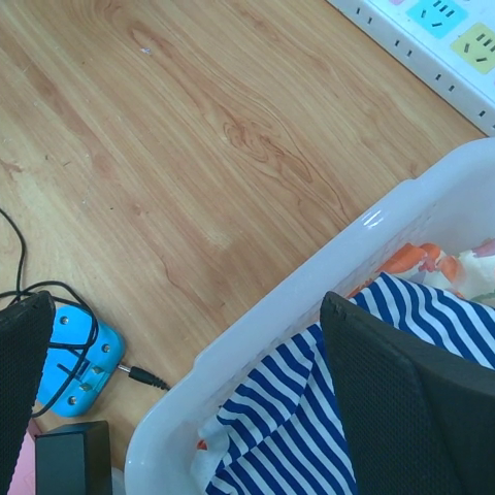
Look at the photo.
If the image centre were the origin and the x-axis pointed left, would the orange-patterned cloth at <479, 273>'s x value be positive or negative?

negative

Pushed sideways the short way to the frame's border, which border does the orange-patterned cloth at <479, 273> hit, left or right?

right

